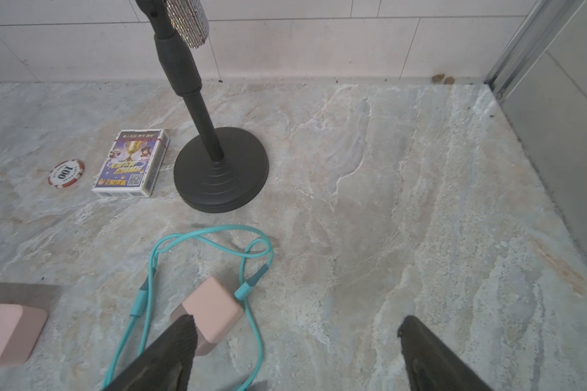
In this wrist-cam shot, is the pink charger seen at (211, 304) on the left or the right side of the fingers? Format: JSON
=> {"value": "left"}
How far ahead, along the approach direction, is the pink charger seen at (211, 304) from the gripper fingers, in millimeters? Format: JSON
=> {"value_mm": 83}
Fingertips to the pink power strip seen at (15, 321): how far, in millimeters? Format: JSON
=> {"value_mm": 271}
